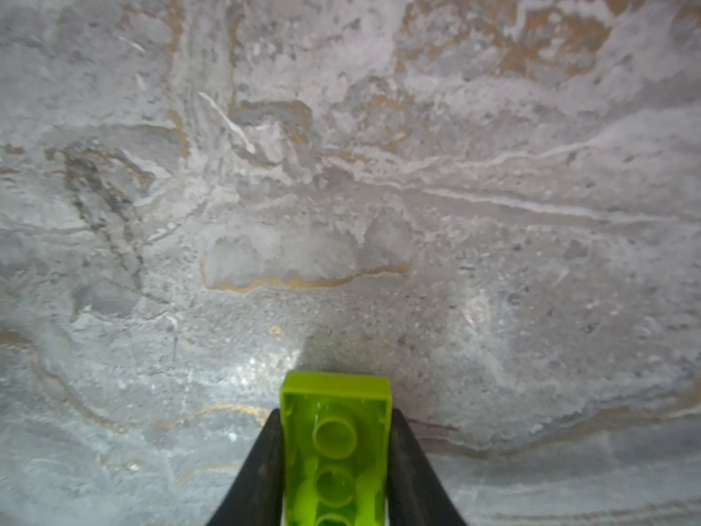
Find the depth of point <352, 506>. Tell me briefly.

In this image, the depth of point <352, 506> is roughly 8.3 cm.

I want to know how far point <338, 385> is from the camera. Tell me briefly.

The range from the camera to point <338, 385> is 8.6 cm.

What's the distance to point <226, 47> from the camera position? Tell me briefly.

Point <226, 47> sits 8.1 cm from the camera.

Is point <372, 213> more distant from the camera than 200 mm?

Nope

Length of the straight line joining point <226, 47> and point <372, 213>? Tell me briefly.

The Euclidean distance from point <226, 47> to point <372, 213> measures 6.1 cm.

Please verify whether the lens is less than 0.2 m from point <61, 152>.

Yep

